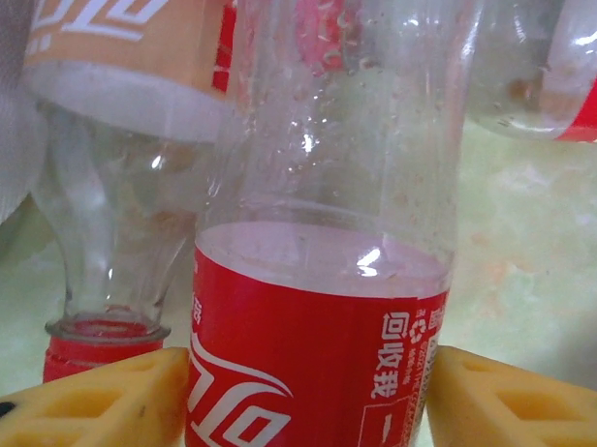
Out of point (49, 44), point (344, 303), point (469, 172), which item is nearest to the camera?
point (344, 303)

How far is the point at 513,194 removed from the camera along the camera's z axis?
0.14 meters

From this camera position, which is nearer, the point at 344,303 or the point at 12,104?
the point at 344,303

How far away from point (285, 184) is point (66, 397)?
0.05 meters

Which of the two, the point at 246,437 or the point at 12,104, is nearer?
the point at 246,437

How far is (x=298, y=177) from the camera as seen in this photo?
0.237 feet

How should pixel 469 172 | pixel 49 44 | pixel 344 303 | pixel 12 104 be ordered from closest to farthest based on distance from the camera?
pixel 344 303 < pixel 49 44 < pixel 12 104 < pixel 469 172

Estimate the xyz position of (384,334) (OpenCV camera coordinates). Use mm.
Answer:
(15, 19, 66)

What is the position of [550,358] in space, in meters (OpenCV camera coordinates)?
(0.088, 0.047, 0.130)

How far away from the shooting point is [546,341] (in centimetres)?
13.1

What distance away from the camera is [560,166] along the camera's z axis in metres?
0.14

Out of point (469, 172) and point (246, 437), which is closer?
point (246, 437)

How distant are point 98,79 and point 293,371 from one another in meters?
0.08

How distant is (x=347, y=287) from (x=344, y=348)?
0.035 feet

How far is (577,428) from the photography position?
5.8 centimetres

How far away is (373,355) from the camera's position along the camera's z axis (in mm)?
66

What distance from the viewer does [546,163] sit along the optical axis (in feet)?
0.45

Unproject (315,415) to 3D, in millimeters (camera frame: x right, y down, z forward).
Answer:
(3, 34, 66)

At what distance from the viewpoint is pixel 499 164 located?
0.14 meters

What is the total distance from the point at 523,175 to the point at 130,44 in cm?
13.1

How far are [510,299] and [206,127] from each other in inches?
4.59

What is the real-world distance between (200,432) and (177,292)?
72 millimetres

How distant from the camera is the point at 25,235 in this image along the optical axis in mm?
146
